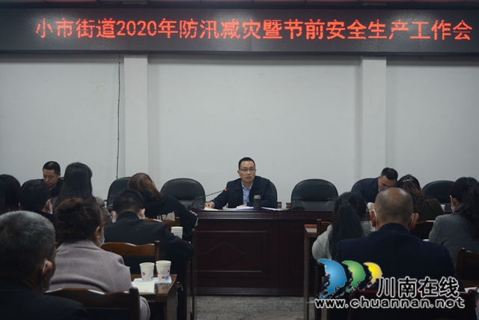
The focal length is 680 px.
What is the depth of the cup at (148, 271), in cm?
337.0
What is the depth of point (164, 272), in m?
3.312
